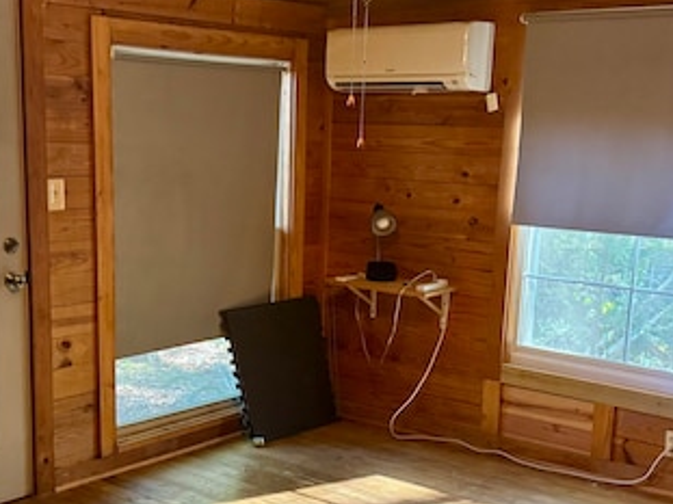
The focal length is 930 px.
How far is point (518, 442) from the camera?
4430 millimetres

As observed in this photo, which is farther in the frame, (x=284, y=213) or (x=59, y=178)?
(x=284, y=213)

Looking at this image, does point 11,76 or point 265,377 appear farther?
point 265,377

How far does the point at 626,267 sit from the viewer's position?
4.13m

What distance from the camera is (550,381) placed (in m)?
4.31

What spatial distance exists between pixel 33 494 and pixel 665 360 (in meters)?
2.77

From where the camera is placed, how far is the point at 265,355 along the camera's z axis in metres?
4.72

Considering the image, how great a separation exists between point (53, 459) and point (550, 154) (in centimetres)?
253

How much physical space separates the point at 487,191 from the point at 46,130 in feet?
6.60

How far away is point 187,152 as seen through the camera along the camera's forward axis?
4.37 m

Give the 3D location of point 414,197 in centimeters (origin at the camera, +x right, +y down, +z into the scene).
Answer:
(39, -26, 471)

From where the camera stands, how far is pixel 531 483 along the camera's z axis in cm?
413

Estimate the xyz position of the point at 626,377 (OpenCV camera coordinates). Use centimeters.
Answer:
(128, 56, 414)

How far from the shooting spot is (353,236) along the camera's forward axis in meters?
4.96

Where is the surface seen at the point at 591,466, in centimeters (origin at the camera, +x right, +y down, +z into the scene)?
(116, 98, 422)

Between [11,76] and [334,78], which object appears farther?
[334,78]

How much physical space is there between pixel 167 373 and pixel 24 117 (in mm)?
1535

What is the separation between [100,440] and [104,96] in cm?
149

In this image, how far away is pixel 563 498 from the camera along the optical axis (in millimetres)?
3963

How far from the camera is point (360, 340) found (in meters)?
4.99

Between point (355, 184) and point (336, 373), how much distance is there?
3.39ft
